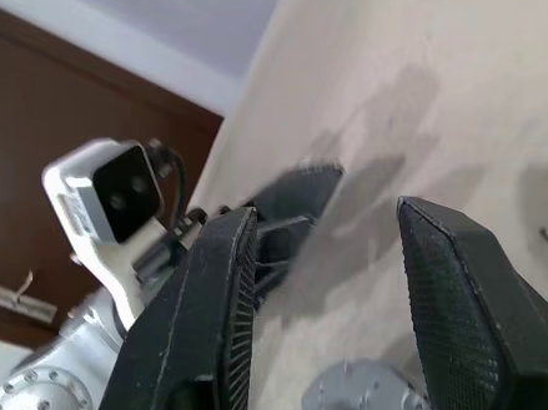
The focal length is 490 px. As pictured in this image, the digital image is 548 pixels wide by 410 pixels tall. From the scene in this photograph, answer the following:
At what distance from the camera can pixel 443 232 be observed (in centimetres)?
7.9

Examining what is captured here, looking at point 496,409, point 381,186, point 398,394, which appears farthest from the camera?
point 381,186

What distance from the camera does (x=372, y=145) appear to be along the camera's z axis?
0.934 feet

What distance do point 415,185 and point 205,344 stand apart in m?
0.186

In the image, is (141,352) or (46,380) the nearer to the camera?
(141,352)

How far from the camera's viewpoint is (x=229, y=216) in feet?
0.310

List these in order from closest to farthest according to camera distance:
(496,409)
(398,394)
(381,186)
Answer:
(496,409), (398,394), (381,186)

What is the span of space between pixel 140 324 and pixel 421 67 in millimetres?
240

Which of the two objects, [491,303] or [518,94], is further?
[518,94]

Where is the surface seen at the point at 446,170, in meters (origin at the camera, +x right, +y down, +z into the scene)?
(0.076, -0.016, 0.215)

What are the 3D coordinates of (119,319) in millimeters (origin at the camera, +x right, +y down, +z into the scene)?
(-87, 64, 283)

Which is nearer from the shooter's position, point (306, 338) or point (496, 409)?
point (496, 409)

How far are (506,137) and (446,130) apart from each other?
4.1 centimetres

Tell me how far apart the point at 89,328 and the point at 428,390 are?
250 mm

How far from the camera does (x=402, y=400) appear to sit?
16.1cm

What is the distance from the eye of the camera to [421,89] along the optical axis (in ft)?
0.853

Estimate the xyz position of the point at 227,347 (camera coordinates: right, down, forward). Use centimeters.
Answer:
(-0.6, 1.8, 6.3)

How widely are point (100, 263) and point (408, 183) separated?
15.3 centimetres

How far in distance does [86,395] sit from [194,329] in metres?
0.271

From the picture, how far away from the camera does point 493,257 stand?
73 millimetres

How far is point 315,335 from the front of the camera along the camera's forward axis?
0.268 meters

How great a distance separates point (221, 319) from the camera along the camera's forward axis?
6.6 centimetres

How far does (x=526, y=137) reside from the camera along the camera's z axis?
0.585 ft
